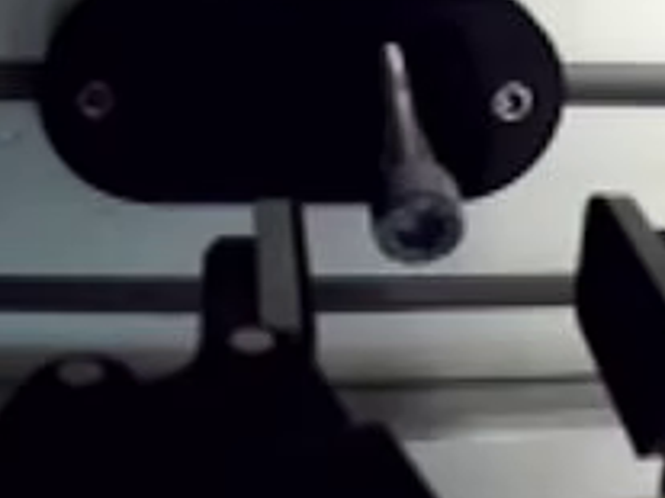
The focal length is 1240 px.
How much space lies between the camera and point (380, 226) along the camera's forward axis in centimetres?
20.3

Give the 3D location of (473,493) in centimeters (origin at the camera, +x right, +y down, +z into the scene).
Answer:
(3.4, 5.8, 28.9)

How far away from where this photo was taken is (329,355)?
280 mm

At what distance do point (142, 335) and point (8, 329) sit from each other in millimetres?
30

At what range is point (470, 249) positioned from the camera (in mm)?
270

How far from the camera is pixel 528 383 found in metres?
0.288

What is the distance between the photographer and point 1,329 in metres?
0.268

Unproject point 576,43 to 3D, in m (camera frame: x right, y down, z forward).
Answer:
(0.051, -0.042, 0.250)

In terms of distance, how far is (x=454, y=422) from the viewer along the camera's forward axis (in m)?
0.280

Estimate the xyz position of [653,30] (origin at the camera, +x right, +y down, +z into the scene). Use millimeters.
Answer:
(68, -45, 250)

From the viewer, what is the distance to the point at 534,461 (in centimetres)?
28.6

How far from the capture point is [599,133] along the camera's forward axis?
260 mm

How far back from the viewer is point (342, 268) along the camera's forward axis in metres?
0.270
